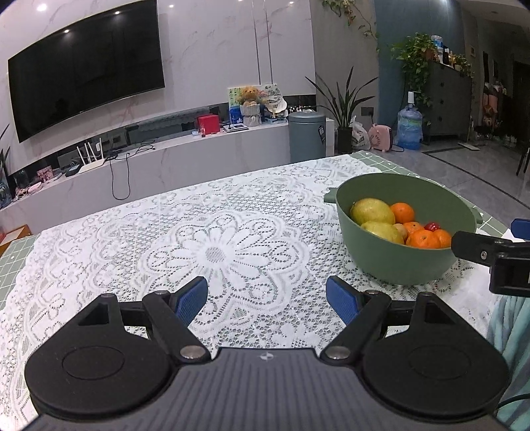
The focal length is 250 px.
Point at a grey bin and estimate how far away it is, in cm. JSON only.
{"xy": [306, 126], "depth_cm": 147.7}
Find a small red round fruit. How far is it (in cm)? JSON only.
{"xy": [437, 226], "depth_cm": 30.1}
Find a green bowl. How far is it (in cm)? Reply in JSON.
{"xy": [396, 264], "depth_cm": 22.9}
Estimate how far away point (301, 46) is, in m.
1.629
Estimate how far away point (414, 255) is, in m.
0.210
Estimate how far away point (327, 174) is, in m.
0.572
